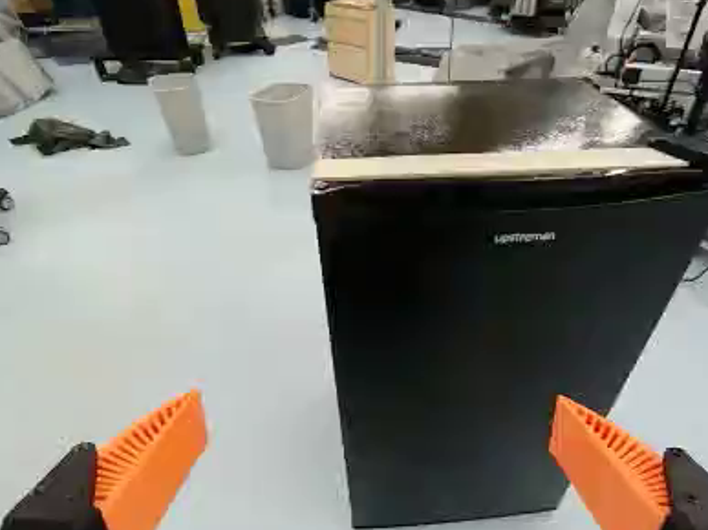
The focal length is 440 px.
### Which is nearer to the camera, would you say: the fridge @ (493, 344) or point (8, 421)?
fridge @ (493, 344)

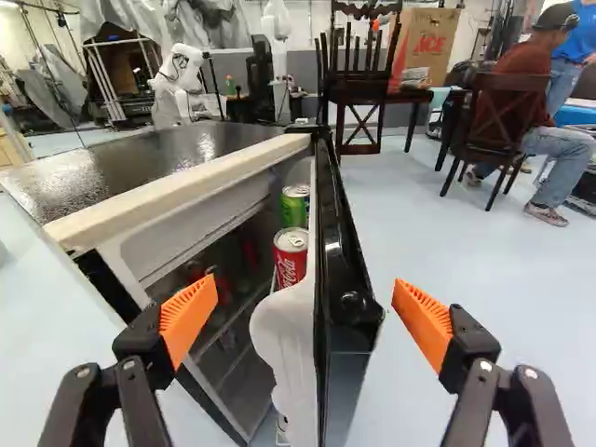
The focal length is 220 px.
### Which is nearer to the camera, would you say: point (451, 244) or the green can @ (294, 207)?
green can @ (294, 207)

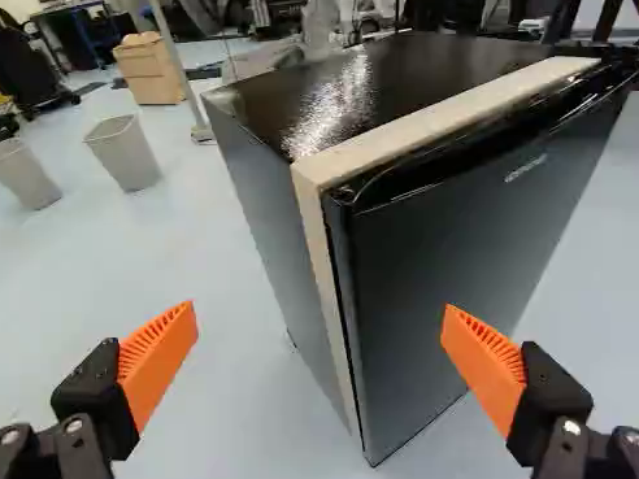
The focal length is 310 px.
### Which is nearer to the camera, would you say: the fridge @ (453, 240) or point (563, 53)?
fridge @ (453, 240)

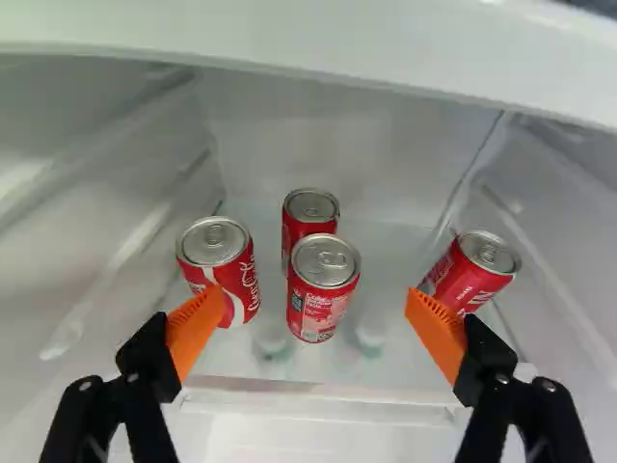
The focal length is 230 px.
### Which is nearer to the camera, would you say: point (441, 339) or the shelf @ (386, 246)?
point (441, 339)

